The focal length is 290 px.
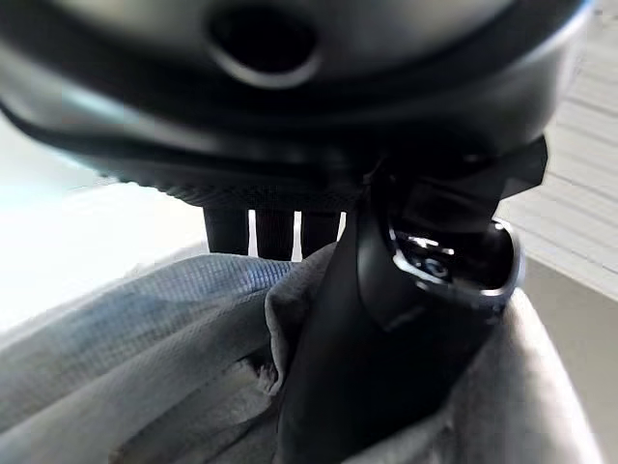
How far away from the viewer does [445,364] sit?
6.5 centimetres

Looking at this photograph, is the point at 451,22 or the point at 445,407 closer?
the point at 451,22

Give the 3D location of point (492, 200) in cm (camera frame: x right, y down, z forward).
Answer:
(3.9, -1.0, 6.7)

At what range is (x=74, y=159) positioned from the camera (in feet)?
0.218

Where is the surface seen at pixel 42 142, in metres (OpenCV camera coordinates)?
(-0.060, -0.021, 0.062)

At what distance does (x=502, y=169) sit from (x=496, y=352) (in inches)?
1.63

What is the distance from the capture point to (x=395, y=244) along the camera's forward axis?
61 millimetres

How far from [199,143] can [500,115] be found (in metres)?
0.060

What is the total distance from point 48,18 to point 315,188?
5.5 centimetres

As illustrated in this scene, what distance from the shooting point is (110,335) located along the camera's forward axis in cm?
9.5

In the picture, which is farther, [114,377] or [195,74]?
[114,377]

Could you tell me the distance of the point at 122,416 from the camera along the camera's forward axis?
87 millimetres

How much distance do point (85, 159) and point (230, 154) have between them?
0.110 ft

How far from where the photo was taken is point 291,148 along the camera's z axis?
63 millimetres

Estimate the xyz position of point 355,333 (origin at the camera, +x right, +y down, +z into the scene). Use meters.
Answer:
(0.008, 0.021, 0.068)

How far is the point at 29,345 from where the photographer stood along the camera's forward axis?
9.1 centimetres

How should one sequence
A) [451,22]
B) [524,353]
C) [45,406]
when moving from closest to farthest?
[451,22]
[524,353]
[45,406]

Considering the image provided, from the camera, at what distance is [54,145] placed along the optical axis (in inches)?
2.45

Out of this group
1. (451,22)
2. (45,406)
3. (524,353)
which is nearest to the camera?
(451,22)

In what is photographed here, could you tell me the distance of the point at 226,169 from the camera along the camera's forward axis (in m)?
0.068

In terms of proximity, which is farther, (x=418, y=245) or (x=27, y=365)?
(x=27, y=365)

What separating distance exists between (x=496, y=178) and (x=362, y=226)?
0.032 m
